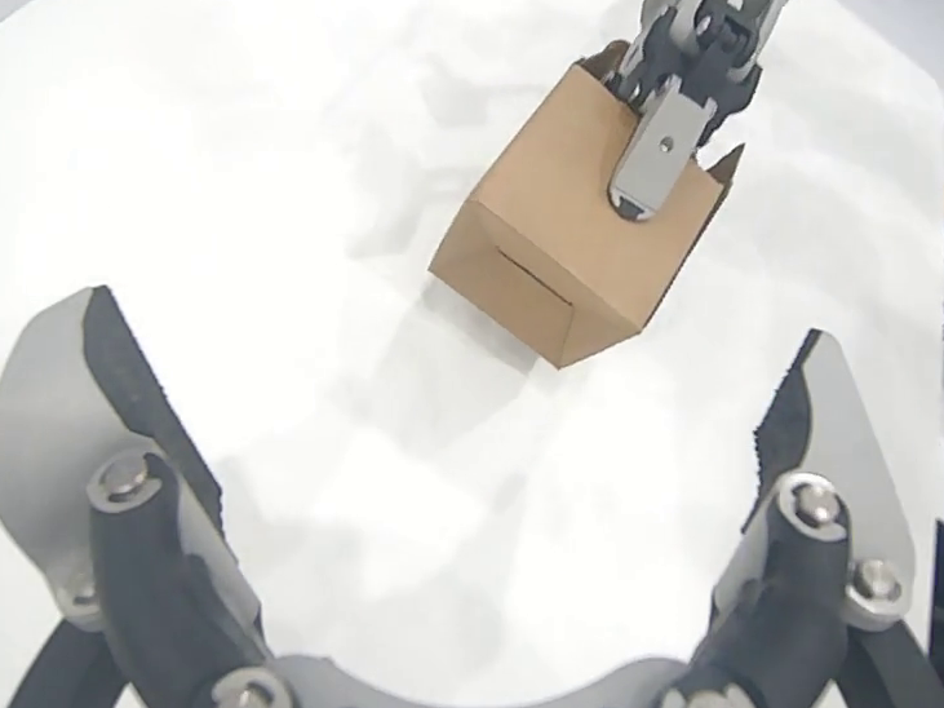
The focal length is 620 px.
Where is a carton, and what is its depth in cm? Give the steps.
Position in the image: (548, 231)
Opposite edges: (509, 144), (677, 273)
Apparent span = √((677 − 509)² + (273 − 144)²) = 212 px
Actual span ≈ 8.3 cm
Distance from the camera = focal length × actual span / apparent span = 620 × 8.3 / 212 = 24.3 cm
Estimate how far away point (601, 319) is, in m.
0.243
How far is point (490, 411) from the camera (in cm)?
30.0
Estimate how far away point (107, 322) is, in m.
0.094
